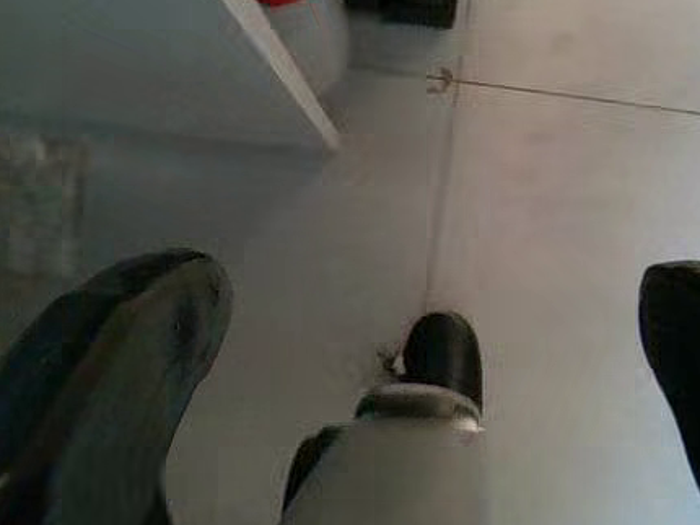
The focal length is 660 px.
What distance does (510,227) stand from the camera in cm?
62.3

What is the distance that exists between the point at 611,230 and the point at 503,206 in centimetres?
10.3

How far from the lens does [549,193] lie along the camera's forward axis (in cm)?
61.7

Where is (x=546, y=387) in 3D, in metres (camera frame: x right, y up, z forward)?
(0.184, -0.116, 0.626)

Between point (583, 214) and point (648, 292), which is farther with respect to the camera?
point (583, 214)

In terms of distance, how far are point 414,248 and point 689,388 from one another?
1.787 feet

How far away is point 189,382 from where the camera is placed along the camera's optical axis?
0.319 feet

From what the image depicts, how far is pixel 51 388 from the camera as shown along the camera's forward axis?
0.210 ft

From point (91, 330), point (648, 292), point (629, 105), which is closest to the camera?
point (91, 330)

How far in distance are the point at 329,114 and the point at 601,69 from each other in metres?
0.263

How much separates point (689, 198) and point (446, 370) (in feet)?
0.923

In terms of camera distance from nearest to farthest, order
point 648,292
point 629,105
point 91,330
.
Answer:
point 91,330, point 648,292, point 629,105

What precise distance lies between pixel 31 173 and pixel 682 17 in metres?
0.649

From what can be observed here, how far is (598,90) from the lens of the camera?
1.991 ft

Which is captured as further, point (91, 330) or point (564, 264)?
point (564, 264)

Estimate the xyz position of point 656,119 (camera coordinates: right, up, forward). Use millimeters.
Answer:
(289, 134, 602)

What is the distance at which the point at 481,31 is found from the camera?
614mm

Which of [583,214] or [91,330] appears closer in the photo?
[91,330]

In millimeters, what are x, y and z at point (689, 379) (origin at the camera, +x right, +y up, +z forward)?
(46, -16, 89)

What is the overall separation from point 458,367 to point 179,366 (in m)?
0.505

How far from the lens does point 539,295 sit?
2.045 feet

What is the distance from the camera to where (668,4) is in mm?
596

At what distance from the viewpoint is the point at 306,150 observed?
2.085 ft
